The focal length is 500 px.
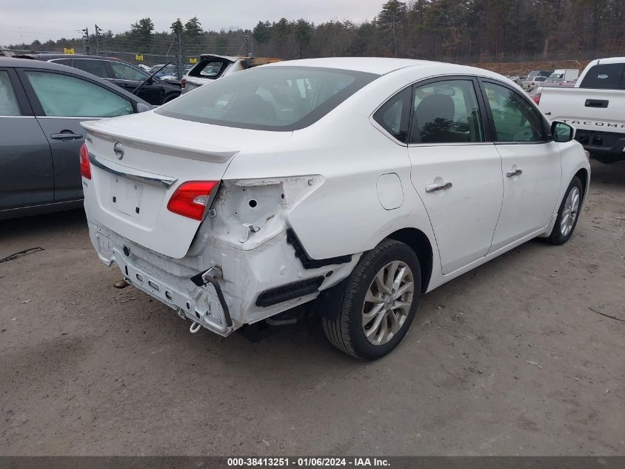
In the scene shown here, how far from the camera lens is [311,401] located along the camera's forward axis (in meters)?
2.66

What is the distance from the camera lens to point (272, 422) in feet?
8.18

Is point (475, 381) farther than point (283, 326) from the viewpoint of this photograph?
No

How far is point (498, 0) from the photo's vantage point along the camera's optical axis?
72.6 meters

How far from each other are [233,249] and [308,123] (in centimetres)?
79

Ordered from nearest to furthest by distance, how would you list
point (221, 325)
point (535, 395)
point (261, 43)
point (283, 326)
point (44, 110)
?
point (221, 325)
point (535, 395)
point (283, 326)
point (44, 110)
point (261, 43)

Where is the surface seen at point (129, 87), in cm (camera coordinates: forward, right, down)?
(1247, -456, -366)

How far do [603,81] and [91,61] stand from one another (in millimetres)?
10859

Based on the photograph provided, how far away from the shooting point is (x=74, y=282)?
12.8 ft

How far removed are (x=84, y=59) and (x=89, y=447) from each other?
1124 cm

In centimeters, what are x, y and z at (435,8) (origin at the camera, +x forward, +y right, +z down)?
(7495, 1839, -3390)

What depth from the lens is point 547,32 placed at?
70.7 metres

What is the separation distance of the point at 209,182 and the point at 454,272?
199 cm

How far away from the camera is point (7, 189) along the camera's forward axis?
14.4 feet

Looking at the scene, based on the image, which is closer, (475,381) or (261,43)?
(475,381)

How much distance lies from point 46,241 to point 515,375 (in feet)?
13.8

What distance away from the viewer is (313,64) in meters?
3.41

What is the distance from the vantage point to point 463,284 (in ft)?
13.7

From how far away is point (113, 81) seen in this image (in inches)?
470

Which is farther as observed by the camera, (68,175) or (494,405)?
(68,175)

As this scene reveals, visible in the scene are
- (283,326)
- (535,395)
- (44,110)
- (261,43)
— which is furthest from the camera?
(261,43)

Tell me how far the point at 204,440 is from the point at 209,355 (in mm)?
726

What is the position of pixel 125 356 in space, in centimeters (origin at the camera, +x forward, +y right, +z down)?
(299, -112, 73)
